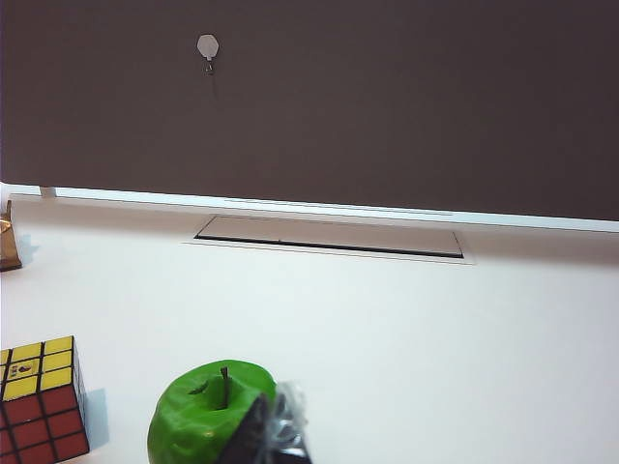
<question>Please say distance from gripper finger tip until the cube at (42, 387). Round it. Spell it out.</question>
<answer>Nine inches.</answer>
